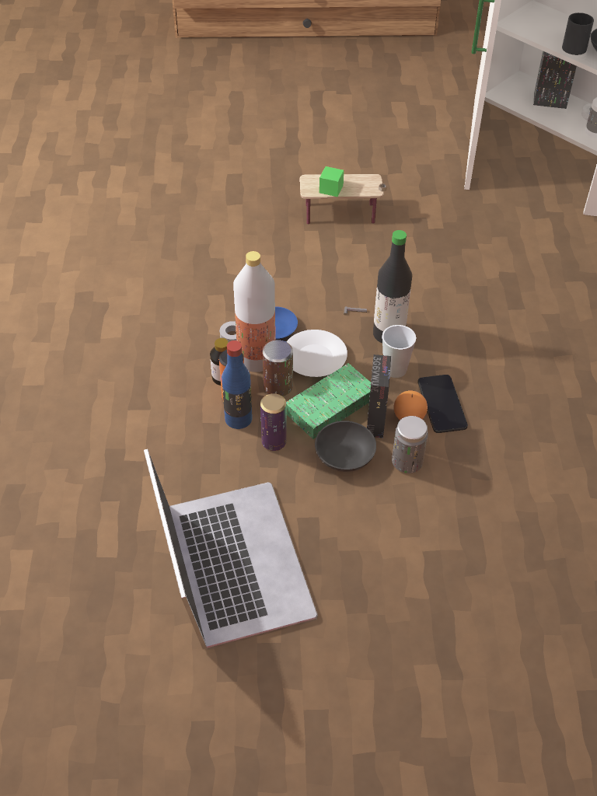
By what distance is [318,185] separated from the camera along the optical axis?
2.594 metres

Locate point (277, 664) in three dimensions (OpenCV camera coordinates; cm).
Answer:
(-3.9, 48.5, 183.4)

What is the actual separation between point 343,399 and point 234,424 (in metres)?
0.245

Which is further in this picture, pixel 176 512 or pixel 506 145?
pixel 506 145

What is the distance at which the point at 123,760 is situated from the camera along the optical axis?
1.718 meters

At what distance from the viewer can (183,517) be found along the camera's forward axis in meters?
2.025

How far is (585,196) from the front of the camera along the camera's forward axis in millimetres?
2721

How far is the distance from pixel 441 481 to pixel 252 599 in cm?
48.1

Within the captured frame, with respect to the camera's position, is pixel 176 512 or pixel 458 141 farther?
pixel 458 141

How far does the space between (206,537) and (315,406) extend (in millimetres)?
388

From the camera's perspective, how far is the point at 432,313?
242.5 centimetres

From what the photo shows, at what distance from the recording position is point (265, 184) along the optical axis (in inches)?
108.05

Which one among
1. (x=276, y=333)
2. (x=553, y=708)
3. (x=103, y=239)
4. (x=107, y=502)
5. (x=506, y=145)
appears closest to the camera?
(x=553, y=708)

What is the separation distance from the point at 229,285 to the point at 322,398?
0.456 metres

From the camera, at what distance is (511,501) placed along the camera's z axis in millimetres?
2071

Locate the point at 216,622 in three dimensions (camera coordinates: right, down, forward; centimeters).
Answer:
(-15.3, 41.7, 187.4)

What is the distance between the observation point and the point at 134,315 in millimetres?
2413
